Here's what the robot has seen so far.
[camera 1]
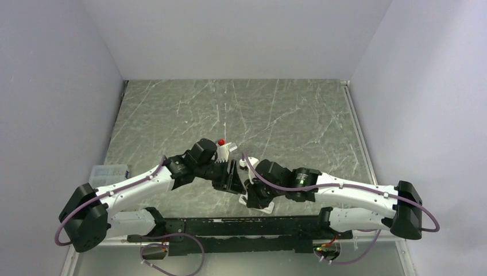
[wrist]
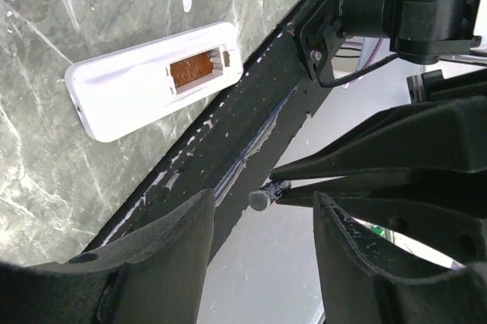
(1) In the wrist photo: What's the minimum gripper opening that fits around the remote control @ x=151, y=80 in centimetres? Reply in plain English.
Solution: Close to 4.8 centimeters.
